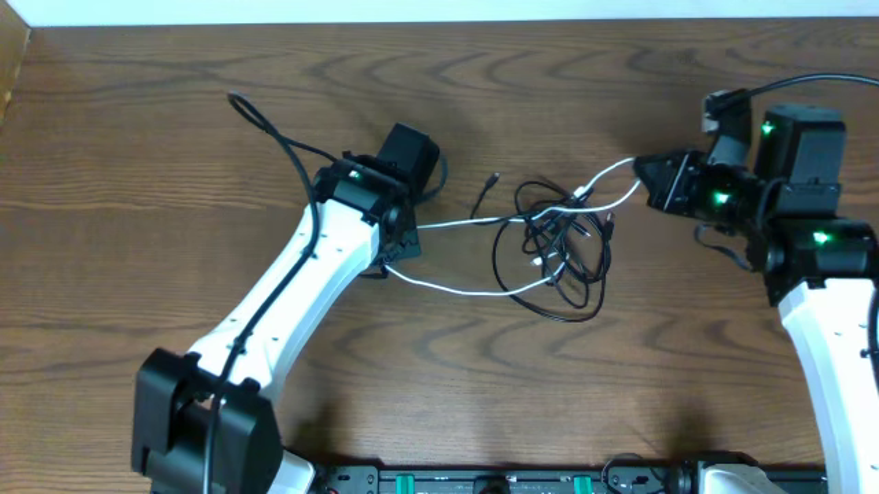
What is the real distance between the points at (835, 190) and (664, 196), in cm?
14.8
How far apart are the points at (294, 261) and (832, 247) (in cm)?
41.6
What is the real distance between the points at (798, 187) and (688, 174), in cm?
11.5
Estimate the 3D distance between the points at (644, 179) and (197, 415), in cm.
51.1
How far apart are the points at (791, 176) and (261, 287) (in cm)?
43.7
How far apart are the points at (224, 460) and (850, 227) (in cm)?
49.9
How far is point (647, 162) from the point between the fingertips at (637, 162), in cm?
2.0
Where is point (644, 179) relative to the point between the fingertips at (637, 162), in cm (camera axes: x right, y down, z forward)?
0.1, 2.1, -2.1
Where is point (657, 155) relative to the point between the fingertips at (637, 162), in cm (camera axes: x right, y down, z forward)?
1.1, -0.3, -3.2
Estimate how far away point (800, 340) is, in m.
0.485
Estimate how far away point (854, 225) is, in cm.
49.2
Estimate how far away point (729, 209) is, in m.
0.597
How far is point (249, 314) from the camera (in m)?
0.459
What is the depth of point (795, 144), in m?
0.511
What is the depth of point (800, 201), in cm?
52.3
